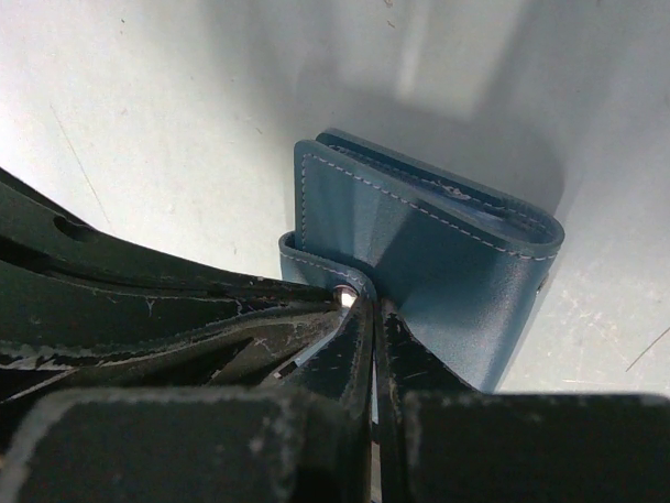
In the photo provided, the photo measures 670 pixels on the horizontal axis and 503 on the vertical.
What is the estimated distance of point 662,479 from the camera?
2.9cm

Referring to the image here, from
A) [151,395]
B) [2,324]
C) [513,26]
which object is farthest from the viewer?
[513,26]

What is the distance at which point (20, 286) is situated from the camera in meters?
0.082

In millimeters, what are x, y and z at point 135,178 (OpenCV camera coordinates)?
(-89, -33, 222)

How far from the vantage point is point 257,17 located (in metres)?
0.135

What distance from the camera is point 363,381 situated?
84 millimetres

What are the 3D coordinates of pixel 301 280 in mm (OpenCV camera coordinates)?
(-11, 10, 163)

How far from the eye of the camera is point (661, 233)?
0.100 metres

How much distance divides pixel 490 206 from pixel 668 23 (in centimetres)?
5.3

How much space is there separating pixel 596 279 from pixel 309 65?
0.096 metres

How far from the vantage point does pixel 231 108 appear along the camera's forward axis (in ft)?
0.528

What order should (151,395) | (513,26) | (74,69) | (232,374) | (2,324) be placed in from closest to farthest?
1. (151,395)
2. (2,324)
3. (513,26)
4. (232,374)
5. (74,69)

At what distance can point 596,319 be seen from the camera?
0.121 meters

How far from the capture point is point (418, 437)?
33mm

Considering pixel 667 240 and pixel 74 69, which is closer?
pixel 667 240

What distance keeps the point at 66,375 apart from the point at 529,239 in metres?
0.102

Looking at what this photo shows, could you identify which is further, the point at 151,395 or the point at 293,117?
the point at 293,117

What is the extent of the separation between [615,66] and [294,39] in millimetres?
82

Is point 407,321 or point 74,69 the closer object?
point 407,321

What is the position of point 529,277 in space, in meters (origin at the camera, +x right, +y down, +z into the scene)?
(0.048, 0.006, 0.113)

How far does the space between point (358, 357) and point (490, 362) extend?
58 mm

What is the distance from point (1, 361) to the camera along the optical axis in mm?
71

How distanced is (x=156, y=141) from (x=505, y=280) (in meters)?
0.149
